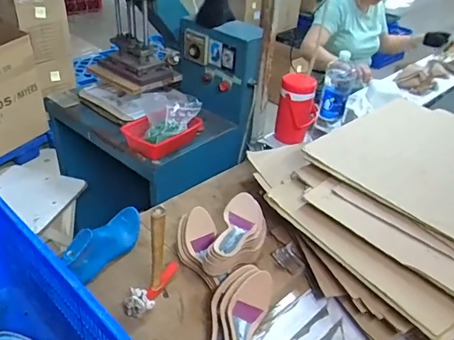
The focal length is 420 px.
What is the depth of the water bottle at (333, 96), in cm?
131.1
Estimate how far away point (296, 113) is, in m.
1.319
